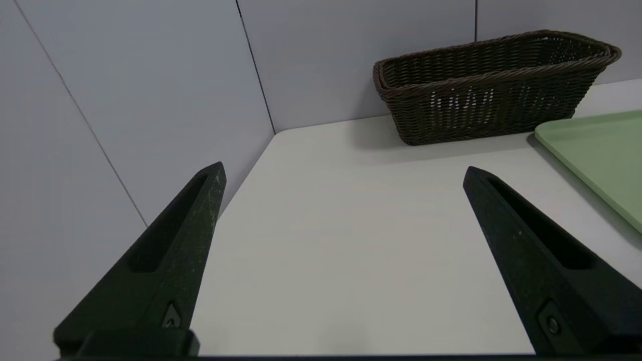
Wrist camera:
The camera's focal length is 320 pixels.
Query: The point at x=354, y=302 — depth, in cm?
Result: Approximately 27.3 cm.
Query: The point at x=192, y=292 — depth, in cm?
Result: Approximately 8.7 cm.
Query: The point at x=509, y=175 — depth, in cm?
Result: Approximately 38.4 cm.
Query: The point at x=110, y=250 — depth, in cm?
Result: Approximately 28.4 cm.
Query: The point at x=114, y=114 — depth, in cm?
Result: Approximately 30.0 cm.
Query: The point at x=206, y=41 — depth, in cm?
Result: Approximately 46.2 cm.
